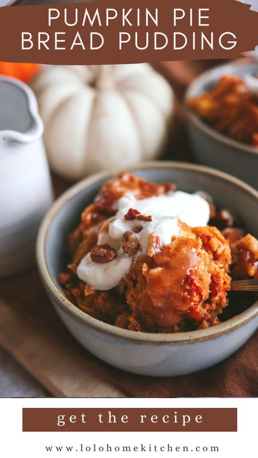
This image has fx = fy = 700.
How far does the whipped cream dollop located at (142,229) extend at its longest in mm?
86 millimeters.

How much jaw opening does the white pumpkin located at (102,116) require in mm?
104 millimeters.

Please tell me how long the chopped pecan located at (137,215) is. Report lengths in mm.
16 millimeters.

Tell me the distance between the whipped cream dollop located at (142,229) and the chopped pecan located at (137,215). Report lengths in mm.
10 millimeters.

